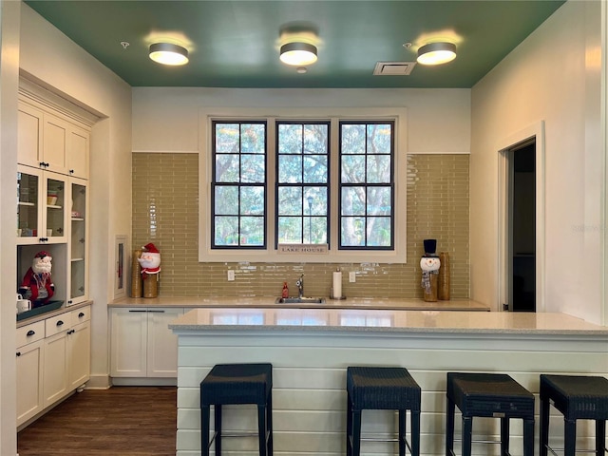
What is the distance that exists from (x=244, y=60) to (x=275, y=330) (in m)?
2.52

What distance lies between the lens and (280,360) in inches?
97.5

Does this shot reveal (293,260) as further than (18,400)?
Yes

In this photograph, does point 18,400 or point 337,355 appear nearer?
point 337,355

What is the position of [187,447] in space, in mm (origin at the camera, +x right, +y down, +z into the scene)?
(-689, 1302, 2455)

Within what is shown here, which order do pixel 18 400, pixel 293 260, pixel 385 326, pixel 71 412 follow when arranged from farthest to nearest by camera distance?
1. pixel 293 260
2. pixel 71 412
3. pixel 18 400
4. pixel 385 326

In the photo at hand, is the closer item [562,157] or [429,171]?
[562,157]

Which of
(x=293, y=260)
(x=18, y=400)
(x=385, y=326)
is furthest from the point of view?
(x=293, y=260)

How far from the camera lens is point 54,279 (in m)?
3.60

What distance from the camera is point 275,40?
10.9 feet

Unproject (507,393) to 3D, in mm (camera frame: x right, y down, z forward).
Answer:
(1021, 831, 2078)

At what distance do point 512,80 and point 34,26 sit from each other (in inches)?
146

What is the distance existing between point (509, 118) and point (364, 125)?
1538 millimetres

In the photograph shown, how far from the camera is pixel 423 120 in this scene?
4531 mm

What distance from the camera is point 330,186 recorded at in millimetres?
4605

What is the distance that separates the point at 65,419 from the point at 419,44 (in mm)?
4199

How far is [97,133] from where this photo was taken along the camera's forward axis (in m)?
4.03

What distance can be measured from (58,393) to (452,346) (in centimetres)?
319

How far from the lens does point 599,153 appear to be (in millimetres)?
2402

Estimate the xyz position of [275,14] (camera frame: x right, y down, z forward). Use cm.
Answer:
(-20, -151, 293)

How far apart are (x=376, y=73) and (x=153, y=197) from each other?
2678mm

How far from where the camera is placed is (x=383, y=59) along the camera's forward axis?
145 inches

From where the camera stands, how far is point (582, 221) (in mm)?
2551
